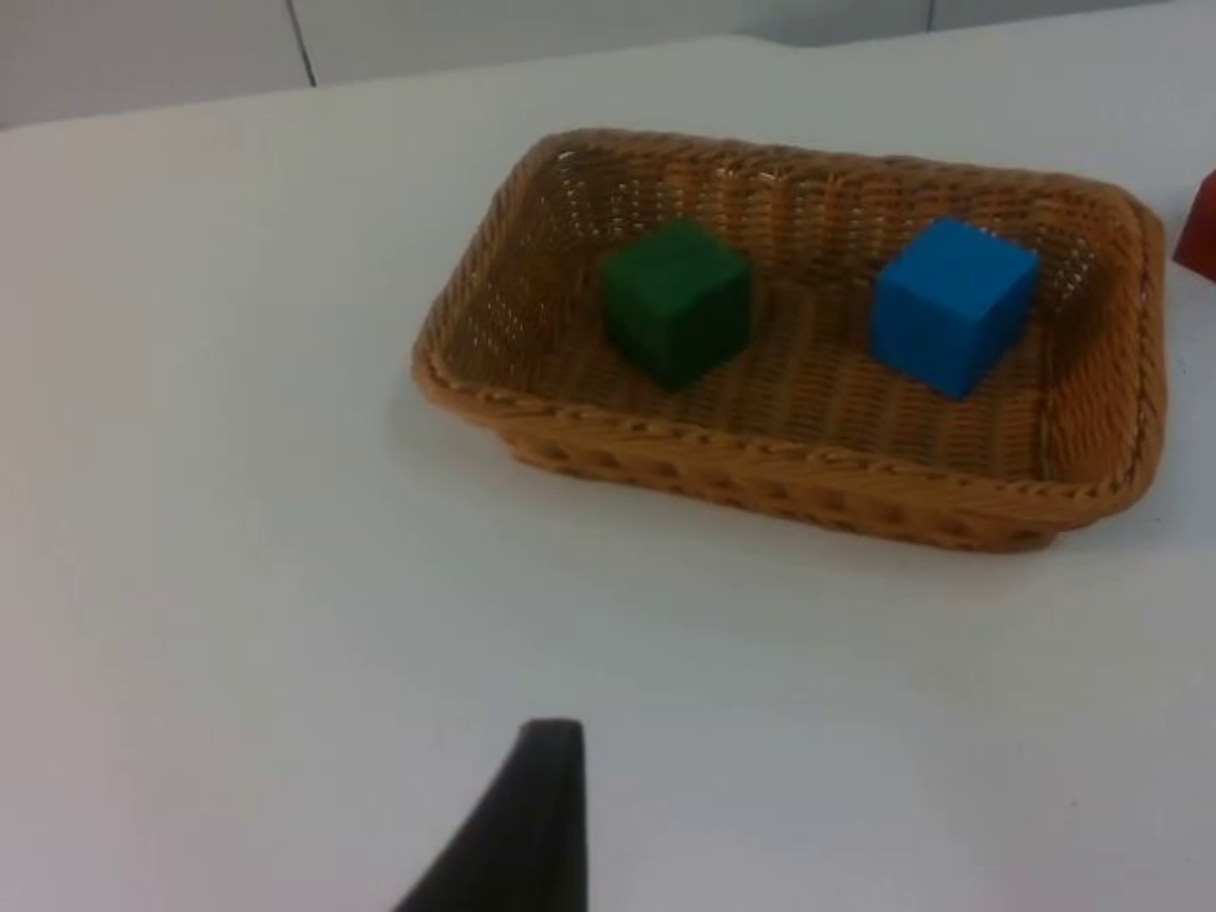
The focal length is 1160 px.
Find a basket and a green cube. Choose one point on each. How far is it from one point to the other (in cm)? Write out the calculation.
Basket: at (804, 428), depth ~ 51.5 cm
Green cube: at (677, 285), depth ~ 50.3 cm
Offset across the image ~ 8.4 cm
Depth offset = 51.5 - 50.3 = 1.2 cm
Distance = sqrt(offset across the image**2 + depth offset**2) = sqrt(8.4**2 + 1.2**2) = 8.5 cm
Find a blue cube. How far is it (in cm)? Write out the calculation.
Pixel: (952, 299)
Edges: (918, 379), (981, 230)
Size in the image = sqrt((981 - 918)**2 + (379 - 230)**2) = 162 px
Actual size ~ 6.9 cm
Distance = focal length * actual size / size in the image = 1160 * 6.9 / 162 = 49.4 cm
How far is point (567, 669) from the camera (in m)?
0.454
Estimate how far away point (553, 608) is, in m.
0.473
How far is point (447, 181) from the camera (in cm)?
66.3
